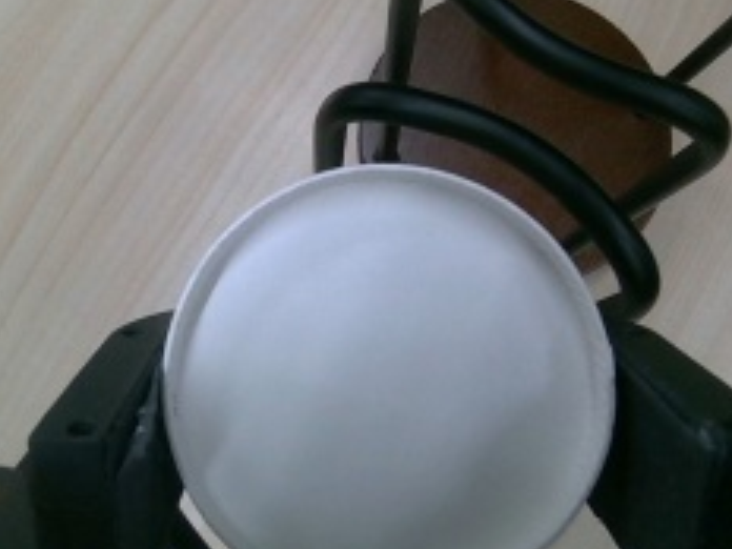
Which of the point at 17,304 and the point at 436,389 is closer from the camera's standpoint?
the point at 436,389

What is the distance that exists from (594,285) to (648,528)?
0.17 metres

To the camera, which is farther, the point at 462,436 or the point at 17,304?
the point at 17,304

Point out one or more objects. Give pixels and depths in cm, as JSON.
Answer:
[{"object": "flat white top cup", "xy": [386, 389], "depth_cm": 8.3}]

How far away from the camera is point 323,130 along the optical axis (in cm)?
13.0

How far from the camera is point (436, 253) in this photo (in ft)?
0.28

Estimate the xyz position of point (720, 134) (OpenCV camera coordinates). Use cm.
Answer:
(6.1, -2.4, 12.4)

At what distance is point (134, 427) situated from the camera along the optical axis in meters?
0.08

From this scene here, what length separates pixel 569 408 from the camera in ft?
0.27

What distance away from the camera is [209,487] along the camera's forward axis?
8.1 cm

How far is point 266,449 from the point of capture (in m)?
0.08

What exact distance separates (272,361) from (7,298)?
0.19 meters

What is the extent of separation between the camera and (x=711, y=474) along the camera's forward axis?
0.07 meters

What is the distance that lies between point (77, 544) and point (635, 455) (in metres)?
0.07

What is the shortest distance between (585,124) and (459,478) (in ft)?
0.62

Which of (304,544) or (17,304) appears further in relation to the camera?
(17,304)

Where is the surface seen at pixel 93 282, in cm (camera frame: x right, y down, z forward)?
(-9.6, 0.3, 23.4)

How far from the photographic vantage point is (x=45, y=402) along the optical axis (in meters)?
0.23
